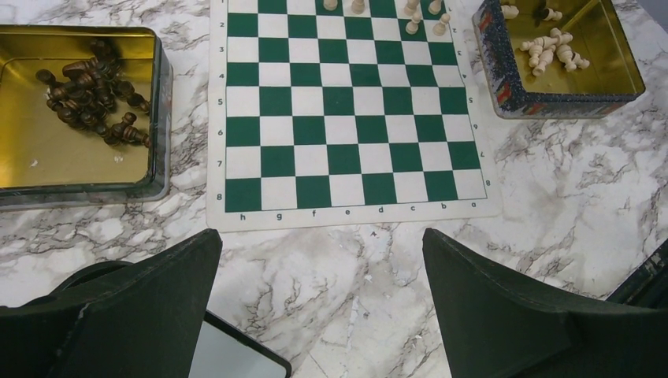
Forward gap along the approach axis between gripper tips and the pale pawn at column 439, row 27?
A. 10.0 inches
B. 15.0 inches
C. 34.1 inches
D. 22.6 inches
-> B
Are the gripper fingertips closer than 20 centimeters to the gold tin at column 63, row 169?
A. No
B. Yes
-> A
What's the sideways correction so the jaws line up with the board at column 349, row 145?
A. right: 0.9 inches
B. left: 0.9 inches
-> A
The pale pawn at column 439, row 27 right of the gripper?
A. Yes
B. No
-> A
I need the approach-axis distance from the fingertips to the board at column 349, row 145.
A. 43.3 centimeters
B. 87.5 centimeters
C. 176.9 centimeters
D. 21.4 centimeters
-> D
